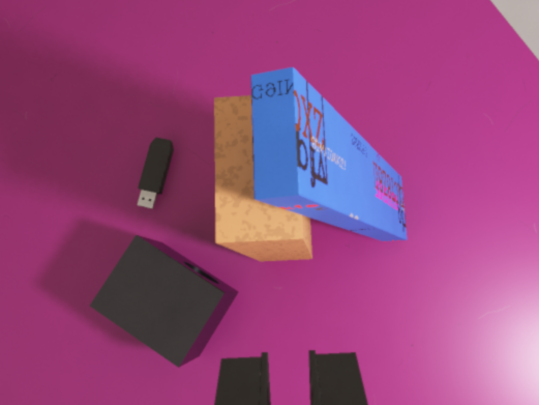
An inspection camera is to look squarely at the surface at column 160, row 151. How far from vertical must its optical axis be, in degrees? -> 0
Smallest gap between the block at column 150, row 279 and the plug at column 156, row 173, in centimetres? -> 2.5
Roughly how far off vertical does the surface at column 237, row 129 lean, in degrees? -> 90
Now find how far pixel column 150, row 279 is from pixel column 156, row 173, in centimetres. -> 9.3
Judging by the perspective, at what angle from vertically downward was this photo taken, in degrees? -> 10
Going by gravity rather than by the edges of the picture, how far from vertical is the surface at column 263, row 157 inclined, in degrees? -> 73
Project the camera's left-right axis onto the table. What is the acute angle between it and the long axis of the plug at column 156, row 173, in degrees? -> 77
